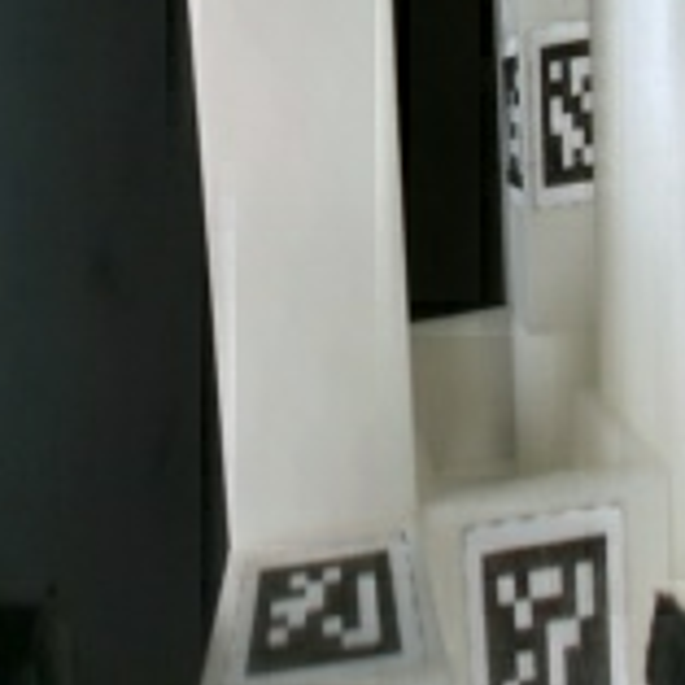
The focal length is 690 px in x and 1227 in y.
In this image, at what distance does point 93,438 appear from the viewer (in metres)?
0.21

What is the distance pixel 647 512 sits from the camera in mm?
129

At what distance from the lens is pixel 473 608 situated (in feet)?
0.42

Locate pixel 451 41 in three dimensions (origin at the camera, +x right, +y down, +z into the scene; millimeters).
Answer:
(32, -50, 202)

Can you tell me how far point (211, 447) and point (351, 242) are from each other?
0.375ft

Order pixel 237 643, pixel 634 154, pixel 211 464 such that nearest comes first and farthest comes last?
pixel 237 643, pixel 634 154, pixel 211 464

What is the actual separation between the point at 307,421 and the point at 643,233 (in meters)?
0.06

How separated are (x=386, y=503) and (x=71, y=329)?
131 millimetres

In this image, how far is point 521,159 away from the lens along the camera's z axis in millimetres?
191

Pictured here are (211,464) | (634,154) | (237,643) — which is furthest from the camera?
(211,464)

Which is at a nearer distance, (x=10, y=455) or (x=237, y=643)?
(x=237, y=643)

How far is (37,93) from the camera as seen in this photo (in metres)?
0.20

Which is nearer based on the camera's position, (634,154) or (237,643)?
(237,643)

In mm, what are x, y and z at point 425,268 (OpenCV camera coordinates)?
(25, -13, 208)

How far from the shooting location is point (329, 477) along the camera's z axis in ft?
0.38

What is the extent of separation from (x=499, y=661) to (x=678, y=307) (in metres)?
0.05

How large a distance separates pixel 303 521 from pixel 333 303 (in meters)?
0.02

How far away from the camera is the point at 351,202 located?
11.0cm

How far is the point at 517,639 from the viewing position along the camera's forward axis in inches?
5.14

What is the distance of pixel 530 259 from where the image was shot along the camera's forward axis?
188 mm

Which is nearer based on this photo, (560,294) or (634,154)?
(634,154)

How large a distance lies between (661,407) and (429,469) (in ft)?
0.30

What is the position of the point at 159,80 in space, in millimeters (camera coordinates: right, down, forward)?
(-55, -44, 202)
